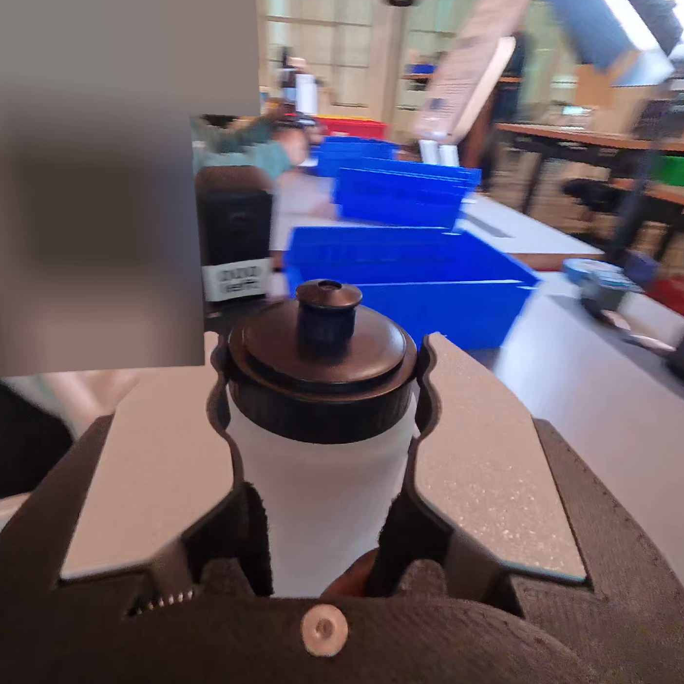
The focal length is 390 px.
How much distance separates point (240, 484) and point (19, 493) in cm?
21.8

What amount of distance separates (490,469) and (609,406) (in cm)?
46.4

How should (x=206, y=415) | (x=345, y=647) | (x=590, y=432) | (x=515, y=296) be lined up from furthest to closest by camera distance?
(x=515, y=296) > (x=590, y=432) > (x=206, y=415) > (x=345, y=647)

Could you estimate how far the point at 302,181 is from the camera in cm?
122.1

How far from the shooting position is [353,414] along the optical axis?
0.368ft

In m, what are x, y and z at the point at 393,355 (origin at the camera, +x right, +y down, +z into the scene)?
(0.016, 0.005, 0.123)

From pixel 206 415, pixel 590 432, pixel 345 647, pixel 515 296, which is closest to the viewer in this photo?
pixel 345 647

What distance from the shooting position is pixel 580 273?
749 millimetres

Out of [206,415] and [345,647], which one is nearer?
[345,647]

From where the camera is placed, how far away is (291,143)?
92.2 centimetres

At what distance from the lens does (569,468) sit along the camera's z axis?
0.262ft

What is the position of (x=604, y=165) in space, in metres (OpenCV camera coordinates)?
(1.401, -0.934, 2.225)

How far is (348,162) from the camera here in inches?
52.76

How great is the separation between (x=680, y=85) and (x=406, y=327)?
2.480ft

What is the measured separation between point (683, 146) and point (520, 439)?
273.4cm

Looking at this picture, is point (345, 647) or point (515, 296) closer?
point (345, 647)

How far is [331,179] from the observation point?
1.322 meters

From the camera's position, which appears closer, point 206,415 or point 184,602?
point 184,602

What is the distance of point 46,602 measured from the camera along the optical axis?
0.171 feet

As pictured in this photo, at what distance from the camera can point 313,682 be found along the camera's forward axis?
0.044 meters

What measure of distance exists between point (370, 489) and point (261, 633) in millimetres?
249

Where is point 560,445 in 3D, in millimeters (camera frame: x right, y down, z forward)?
(47, 23, 86)

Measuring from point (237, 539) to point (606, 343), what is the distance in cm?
64.2
